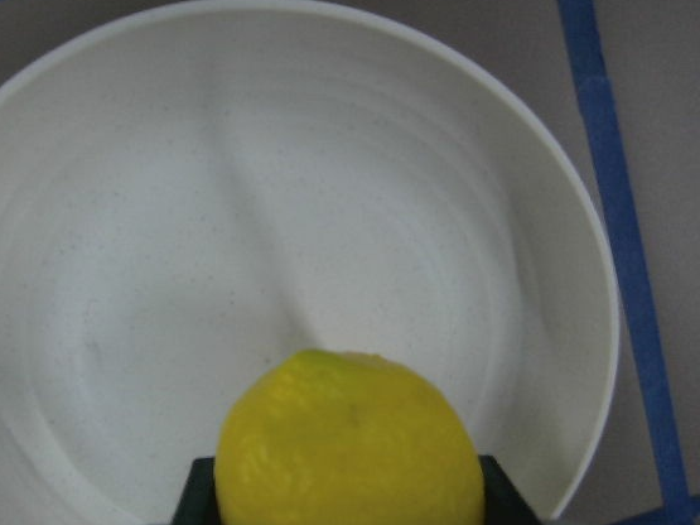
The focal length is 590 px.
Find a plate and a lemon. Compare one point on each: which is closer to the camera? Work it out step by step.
Plate: at (222, 186), depth ≈ 16.7 cm
Lemon: at (348, 472), depth ≈ 12.7 cm
Compare the depths: 12.7 < 16.7
Closer to the camera: lemon
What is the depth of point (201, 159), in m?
0.16
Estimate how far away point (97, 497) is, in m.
0.19
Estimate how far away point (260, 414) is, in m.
0.14
